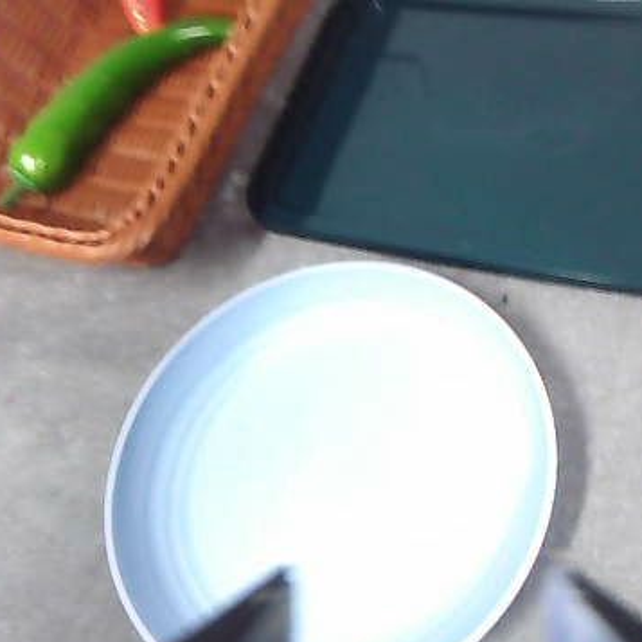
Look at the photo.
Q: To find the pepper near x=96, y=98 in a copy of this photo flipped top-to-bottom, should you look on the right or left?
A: left
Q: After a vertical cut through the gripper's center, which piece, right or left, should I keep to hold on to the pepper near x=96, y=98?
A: left
